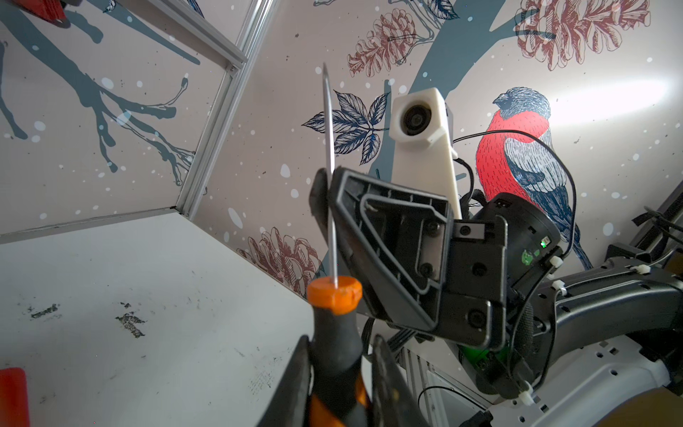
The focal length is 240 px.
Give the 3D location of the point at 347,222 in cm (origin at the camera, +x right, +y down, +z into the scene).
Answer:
(0.3, 0.5, 8.7)

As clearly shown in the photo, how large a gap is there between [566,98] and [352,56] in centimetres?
46.6

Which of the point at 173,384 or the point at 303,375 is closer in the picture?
the point at 303,375

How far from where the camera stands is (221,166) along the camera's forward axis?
68.5 centimetres

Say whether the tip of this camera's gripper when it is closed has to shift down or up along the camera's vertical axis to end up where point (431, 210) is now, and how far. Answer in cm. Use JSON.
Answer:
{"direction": "up", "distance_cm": 5.0}

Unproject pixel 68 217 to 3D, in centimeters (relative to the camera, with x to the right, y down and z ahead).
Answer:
(-52.1, 1.8, 45.9)

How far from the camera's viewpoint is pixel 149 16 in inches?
16.52

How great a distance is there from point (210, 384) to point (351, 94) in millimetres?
586

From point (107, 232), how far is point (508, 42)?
889 mm

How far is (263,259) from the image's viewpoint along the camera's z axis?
27.57 inches

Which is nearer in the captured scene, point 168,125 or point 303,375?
point 303,375

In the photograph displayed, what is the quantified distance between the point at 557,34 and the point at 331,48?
1.554 feet

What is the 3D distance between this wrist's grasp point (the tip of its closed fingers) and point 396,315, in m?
0.04

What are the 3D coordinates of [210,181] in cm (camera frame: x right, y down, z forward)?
(-37.9, -7.2, 70.0)

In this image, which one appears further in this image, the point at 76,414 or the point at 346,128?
the point at 346,128

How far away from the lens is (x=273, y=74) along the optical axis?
617 mm

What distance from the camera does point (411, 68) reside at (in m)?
0.55

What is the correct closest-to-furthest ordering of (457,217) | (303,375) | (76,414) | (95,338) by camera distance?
(303,375), (457,217), (76,414), (95,338)

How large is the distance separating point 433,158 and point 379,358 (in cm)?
12.3

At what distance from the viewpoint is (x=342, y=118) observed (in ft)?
1.96

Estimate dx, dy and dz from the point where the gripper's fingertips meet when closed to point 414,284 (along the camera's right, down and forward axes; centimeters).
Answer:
(3.4, -1.9, 1.3)

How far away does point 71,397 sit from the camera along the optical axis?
256mm

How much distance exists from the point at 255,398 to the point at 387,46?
0.68 meters

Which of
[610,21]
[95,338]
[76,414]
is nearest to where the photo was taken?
[76,414]

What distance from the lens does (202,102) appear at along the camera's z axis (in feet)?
1.98

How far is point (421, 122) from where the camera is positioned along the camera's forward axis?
0.16 m

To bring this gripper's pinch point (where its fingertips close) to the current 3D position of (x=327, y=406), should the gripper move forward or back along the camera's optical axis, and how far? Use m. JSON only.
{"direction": "back", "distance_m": 0.019}
